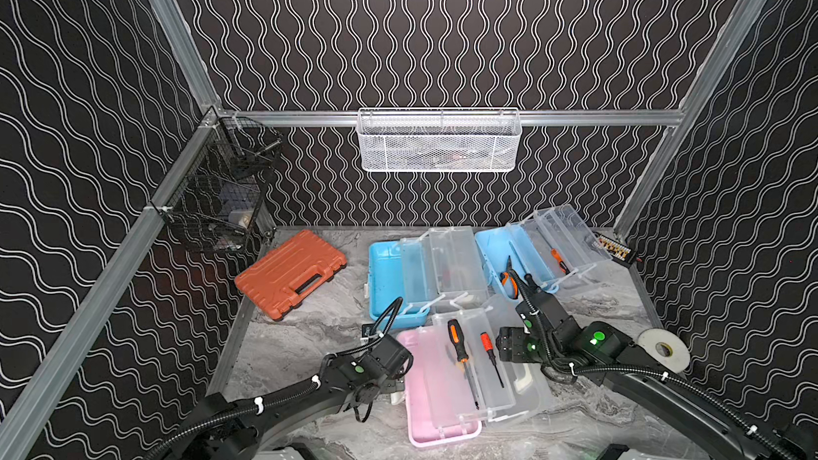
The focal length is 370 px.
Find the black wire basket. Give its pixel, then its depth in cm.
(220, 190), 92.2 cm
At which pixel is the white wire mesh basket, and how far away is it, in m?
(424, 140), 0.612 m
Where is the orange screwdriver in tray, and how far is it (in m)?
(554, 253), 1.032 m
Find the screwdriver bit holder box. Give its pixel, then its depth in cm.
(620, 252), 113.6 cm
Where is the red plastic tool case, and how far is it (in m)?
(279, 282), 1.028 m
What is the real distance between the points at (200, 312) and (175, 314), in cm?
8.9
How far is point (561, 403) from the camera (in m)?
0.869
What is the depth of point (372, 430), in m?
0.836
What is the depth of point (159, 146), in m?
0.764
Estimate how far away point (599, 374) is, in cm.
52.2
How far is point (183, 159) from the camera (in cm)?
81.4
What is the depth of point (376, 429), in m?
0.836
